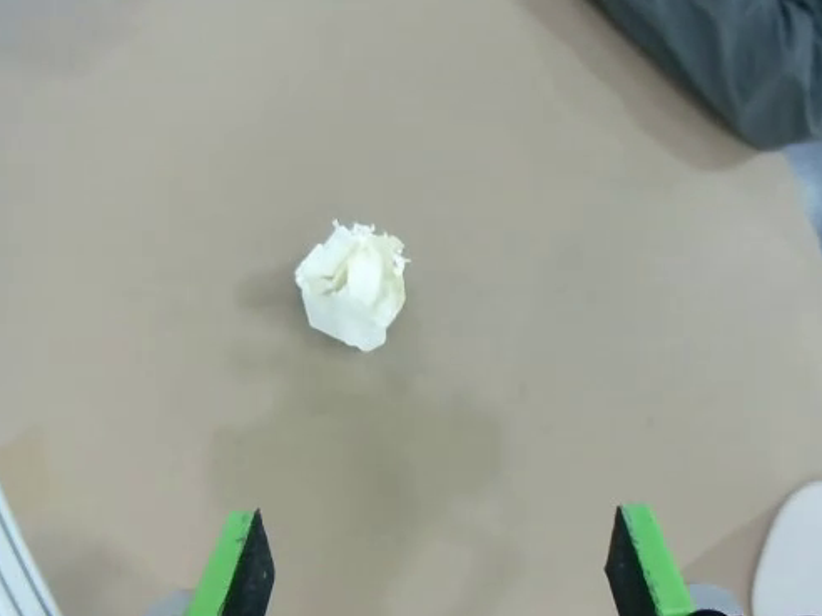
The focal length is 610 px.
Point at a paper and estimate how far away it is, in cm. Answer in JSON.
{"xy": [351, 277], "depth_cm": 29.3}
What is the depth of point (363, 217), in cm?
33.8
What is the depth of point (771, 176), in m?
0.401
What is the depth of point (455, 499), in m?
0.344
